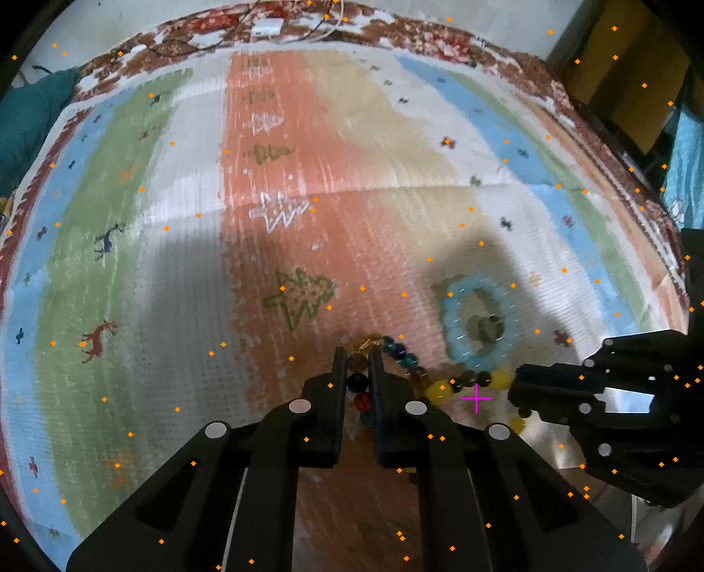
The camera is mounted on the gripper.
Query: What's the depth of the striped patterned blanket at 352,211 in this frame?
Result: 0.191m
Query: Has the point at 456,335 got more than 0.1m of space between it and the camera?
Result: yes
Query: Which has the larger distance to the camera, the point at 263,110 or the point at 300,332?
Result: the point at 263,110
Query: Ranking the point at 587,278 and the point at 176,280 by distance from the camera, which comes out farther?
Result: the point at 587,278
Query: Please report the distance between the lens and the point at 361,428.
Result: 0.130m
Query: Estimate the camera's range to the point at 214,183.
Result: 0.180m
